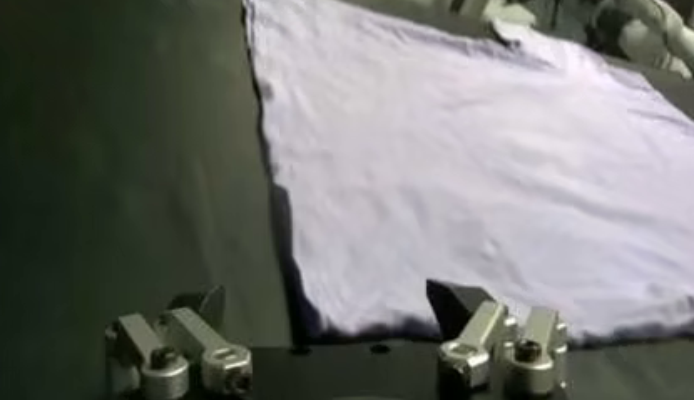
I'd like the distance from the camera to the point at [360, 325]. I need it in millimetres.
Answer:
The z-distance from the camera to the point at [360, 325] is 260 mm.
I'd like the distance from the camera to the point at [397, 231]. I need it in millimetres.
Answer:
The z-distance from the camera to the point at [397, 231] is 326 mm.
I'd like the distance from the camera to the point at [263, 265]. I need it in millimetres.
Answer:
The z-distance from the camera to the point at [263, 265] is 274 mm.
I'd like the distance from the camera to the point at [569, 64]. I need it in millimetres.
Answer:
The z-distance from the camera to the point at [569, 64] is 672 mm.
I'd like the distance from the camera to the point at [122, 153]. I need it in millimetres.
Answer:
The z-distance from the camera to the point at [122, 153] is 297 mm.
